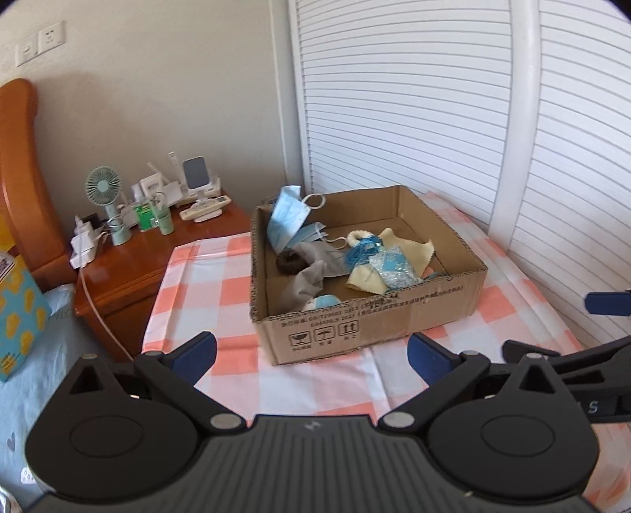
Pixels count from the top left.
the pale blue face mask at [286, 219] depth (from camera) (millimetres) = 425
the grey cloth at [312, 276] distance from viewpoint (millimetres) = 328
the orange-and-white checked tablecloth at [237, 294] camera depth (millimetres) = 395
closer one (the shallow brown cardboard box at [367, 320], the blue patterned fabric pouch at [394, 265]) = shallow brown cardboard box
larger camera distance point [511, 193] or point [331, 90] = point [331, 90]
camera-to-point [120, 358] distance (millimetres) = 576
